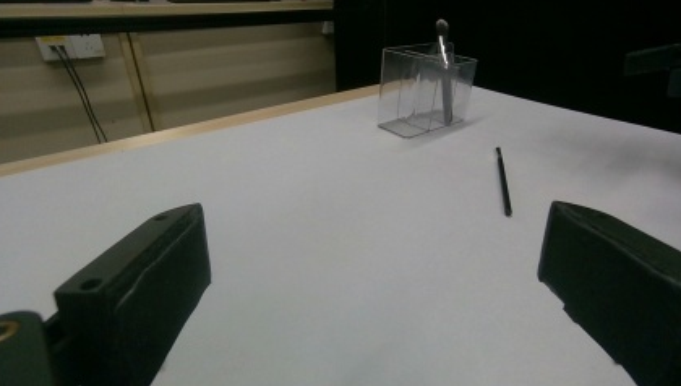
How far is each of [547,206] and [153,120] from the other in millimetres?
1481

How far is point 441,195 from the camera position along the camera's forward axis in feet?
1.096

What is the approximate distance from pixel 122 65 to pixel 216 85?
0.369 metres

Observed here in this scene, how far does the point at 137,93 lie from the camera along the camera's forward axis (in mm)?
1329

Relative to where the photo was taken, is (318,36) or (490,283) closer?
(490,283)

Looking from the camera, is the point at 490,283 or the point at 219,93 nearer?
the point at 490,283

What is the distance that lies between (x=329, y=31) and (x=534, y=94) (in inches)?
48.01

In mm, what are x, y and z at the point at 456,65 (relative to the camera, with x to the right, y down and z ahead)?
(146, -161, 443)

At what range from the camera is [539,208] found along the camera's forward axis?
12.67 inches

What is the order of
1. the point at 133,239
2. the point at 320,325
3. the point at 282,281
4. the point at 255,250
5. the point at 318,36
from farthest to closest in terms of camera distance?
the point at 318,36 → the point at 255,250 → the point at 282,281 → the point at 320,325 → the point at 133,239

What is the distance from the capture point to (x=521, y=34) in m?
0.874

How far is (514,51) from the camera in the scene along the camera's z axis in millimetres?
895

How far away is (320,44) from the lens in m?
1.826

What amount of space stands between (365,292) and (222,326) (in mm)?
89

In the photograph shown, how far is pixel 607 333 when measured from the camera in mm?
74

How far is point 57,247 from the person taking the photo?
254 mm

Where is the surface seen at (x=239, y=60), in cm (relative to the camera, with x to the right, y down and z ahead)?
(-45.2, -58.8, 156.2)

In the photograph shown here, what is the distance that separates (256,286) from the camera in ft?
0.754

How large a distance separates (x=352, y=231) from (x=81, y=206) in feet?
0.761

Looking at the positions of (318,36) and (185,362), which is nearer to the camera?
(185,362)

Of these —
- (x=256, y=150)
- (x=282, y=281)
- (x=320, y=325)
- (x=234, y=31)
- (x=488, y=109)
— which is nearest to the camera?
(x=320, y=325)

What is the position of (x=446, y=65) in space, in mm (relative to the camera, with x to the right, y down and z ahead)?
(130, -156, 431)

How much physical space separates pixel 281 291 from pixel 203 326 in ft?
0.164
